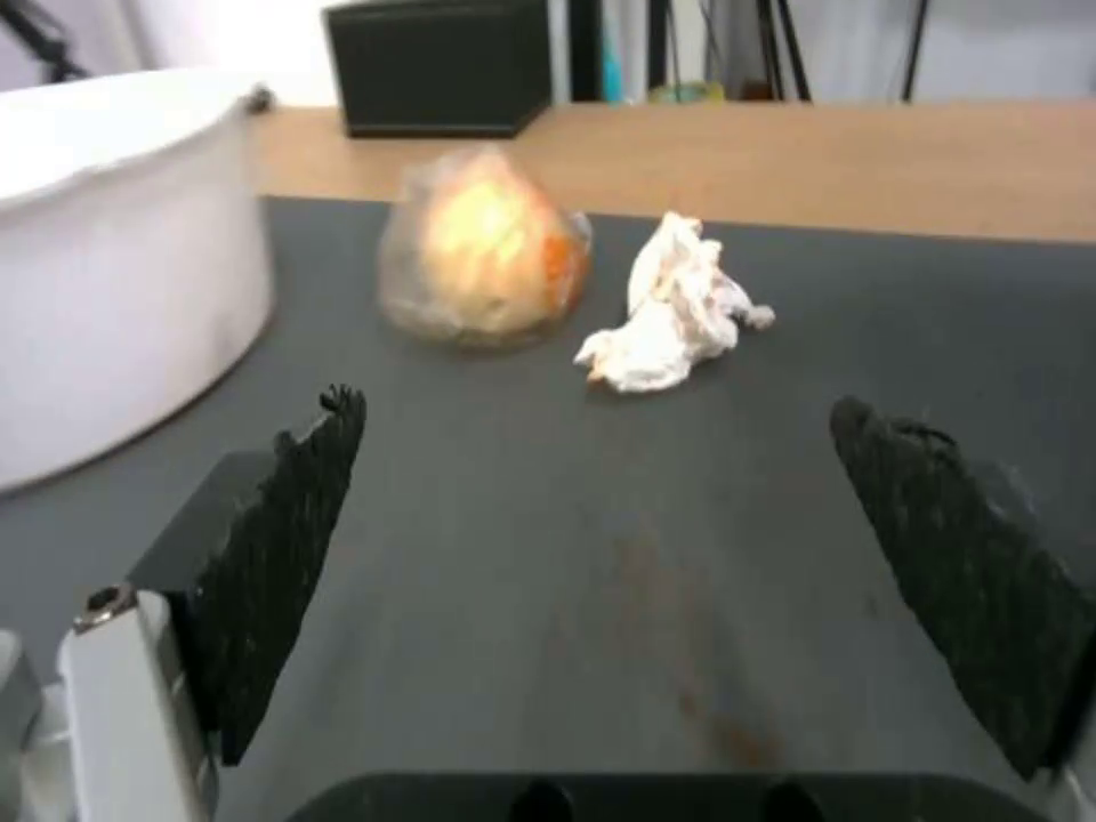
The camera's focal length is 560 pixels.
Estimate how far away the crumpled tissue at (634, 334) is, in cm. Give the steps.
Real size ≈ 6.7 cm
Edges: (588, 370), (719, 268)
Size in pixels = √((719 - 588)² + (370 - 268)²) = 166 px
Distance = focal length · real size / size in pixels = 560 · 6.7 / 166 = 22.6 cm
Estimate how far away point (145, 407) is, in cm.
23.9
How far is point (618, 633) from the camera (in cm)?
16.6
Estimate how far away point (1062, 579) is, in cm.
7.1
